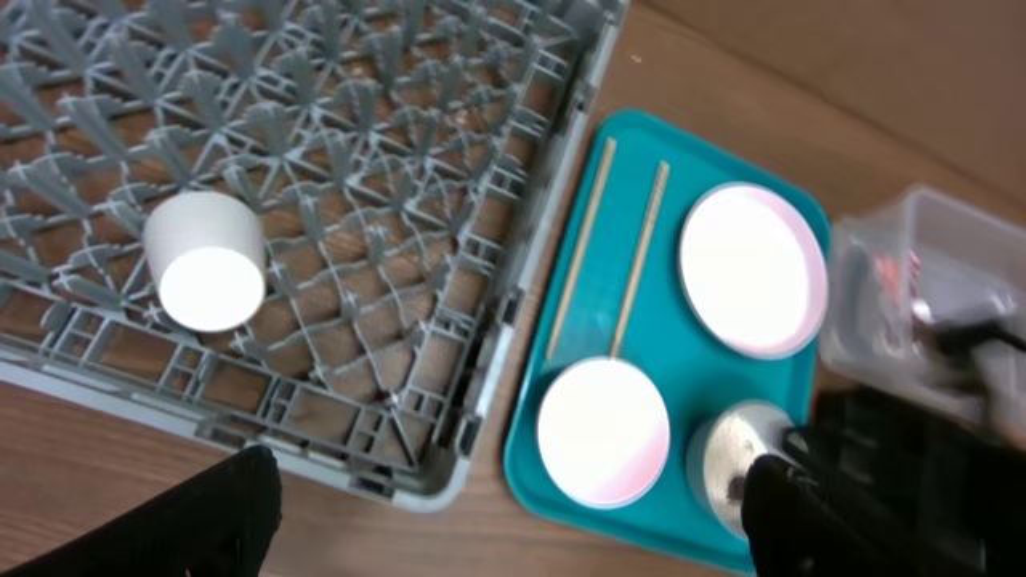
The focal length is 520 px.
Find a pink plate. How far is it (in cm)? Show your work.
Position in the image: (603, 422)
Opposite edges: (603, 358), (603, 507)
Size in pixels = 507 - 358 = 149 px
Physical size ~ 12.2 cm
Depth = focal length * physical size / size in pixels = 520 * 12.2 / 149 = 42.6 cm
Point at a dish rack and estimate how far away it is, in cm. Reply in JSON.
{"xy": [332, 145], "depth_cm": 40.9}
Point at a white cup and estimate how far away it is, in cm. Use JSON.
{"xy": [204, 231], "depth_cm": 31.6}
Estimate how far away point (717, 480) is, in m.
0.496
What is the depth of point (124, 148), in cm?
39.0
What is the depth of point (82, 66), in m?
0.391
